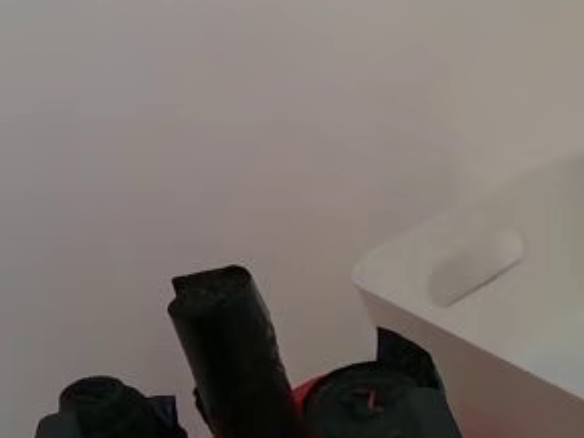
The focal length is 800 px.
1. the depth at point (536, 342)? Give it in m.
~0.551 meters
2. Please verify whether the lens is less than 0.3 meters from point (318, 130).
nope
